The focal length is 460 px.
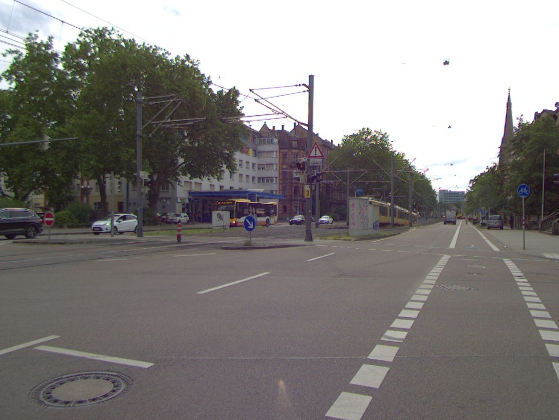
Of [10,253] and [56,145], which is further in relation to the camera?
[56,145]

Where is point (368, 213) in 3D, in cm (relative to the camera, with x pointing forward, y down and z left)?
(2792, 24, -542)

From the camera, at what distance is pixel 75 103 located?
57467 mm

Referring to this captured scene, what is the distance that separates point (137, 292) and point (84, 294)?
0.85m

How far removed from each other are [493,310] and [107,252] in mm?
11635

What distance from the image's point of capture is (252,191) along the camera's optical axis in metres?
70.1

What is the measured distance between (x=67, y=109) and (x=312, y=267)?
51.5 meters

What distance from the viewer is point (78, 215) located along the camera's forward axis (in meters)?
42.4

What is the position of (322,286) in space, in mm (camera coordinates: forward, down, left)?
(8755, 1393, -818)

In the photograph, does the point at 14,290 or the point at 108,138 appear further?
the point at 108,138

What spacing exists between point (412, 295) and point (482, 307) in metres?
1.31

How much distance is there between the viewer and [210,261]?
12.5 metres

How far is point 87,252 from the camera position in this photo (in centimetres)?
1443

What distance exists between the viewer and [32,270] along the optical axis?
10.3 metres

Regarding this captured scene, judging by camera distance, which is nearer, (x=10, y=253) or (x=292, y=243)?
(x=10, y=253)

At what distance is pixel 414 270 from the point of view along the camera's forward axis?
1136cm

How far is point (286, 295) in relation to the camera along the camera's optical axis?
7861 millimetres

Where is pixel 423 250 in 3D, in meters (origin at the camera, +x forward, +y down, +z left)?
(17.63, 1.49, -5.53)

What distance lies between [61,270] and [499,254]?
14.3 metres

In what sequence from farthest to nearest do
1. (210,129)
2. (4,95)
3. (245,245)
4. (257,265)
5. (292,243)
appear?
(4,95), (210,129), (292,243), (245,245), (257,265)

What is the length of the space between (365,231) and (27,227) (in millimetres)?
19151

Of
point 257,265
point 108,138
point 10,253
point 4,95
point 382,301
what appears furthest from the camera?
point 4,95

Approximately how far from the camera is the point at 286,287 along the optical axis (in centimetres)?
855
